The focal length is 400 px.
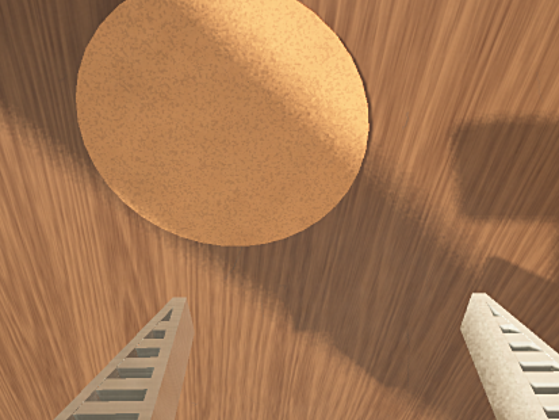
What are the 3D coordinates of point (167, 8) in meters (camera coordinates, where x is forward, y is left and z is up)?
(0.123, 0.034, 0.061)

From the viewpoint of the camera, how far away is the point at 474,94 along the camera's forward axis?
0.139m

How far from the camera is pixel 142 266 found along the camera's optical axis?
0.620 ft

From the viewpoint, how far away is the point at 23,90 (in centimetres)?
14.3

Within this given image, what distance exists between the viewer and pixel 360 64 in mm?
134

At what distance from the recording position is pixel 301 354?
0.739 feet

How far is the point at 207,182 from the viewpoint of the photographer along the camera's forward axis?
0.517 ft

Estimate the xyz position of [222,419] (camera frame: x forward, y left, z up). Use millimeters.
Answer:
(265, 36, -134)

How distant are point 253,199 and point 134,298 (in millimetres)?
86

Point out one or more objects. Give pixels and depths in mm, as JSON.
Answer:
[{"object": "coaster", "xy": [222, 110], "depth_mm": 141}]

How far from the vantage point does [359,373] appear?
0.235 meters

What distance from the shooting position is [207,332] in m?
0.215
